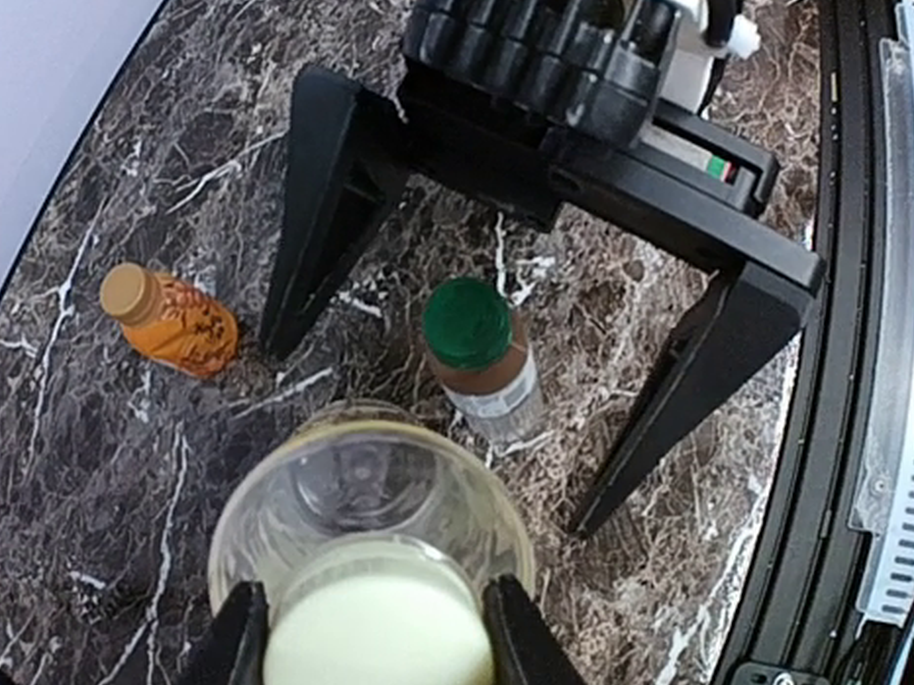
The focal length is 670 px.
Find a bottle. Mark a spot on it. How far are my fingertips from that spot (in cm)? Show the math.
Where the fingertips would meet: at (378, 608), depth: about 9.2 cm
Bottle: at (175, 326), depth: about 45.4 cm
Forward = object depth - fingertip depth = 45.4 - 9.2 = 36.2 cm
Right of the fingertips: about -13.2 cm
Down from the fingertips: about -0.2 cm
Distance = sqrt(forward^2 + right^2 + down^2) = sqrt(36.2^2 + (-13.2)^2 + (-0.2)^2) = 38.5 cm
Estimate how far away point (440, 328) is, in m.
0.295
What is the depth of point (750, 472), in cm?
36.4
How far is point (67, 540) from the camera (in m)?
0.495
